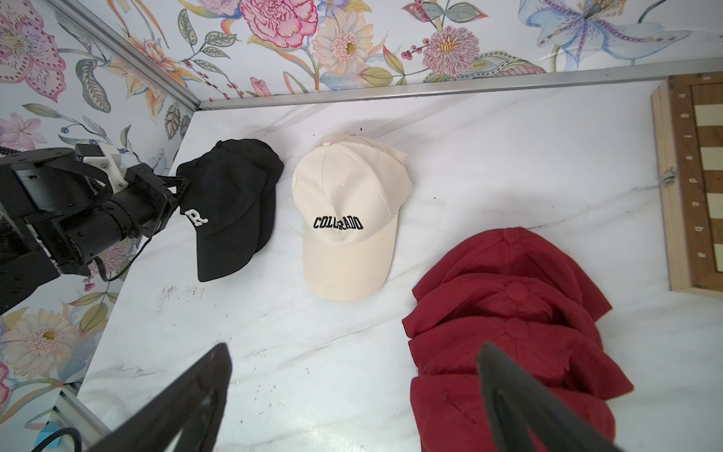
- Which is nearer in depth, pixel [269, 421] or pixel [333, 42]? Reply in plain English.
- It's pixel [269, 421].
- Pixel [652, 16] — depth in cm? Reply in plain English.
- Looks like 33.0 cm.
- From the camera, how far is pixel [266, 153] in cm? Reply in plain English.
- 48.9 cm.
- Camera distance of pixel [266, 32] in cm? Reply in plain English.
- Maybe 49.4 cm.
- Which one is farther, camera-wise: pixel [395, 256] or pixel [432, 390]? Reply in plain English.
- Probably pixel [395, 256].
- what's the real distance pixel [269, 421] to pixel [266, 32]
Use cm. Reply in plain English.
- roughly 64.1 cm
